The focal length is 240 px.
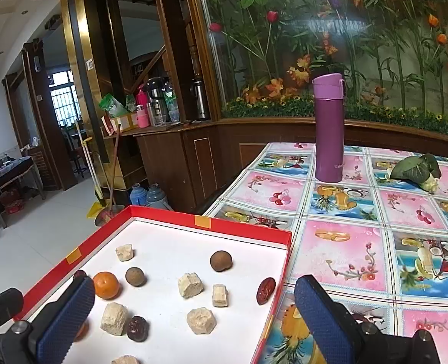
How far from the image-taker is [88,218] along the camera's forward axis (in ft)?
6.832

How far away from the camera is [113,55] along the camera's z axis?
1.801 metres

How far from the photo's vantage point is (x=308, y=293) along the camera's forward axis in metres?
0.091

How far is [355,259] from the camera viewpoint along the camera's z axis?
0.260 m

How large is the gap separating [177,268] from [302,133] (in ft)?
3.987

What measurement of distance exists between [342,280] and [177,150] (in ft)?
4.640

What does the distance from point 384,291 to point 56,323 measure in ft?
0.969

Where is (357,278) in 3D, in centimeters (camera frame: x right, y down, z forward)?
(16.3, 10.6, 23.2)

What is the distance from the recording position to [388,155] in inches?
20.17

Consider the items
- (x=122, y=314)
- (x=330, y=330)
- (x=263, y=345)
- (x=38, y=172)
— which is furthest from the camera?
(x=38, y=172)

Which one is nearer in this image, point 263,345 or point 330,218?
point 263,345

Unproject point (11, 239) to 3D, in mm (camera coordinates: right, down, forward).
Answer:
(-2448, 588, 1853)

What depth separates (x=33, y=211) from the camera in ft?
8.125

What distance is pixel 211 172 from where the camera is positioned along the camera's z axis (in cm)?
163.3

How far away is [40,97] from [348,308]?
3877mm

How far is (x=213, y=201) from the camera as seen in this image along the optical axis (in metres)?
0.441

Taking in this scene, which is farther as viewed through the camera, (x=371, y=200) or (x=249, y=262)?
(x=371, y=200)

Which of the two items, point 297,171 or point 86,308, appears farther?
point 297,171

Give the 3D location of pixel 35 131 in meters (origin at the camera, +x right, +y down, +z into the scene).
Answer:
(-3.233, -1.022, 3.118)

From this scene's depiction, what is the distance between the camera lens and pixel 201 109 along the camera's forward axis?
1.623m

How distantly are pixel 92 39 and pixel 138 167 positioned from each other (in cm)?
131.8

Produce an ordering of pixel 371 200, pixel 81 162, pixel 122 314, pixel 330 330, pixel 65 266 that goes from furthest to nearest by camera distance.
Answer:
pixel 81 162
pixel 371 200
pixel 65 266
pixel 122 314
pixel 330 330

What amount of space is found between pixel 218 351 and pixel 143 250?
17.8cm
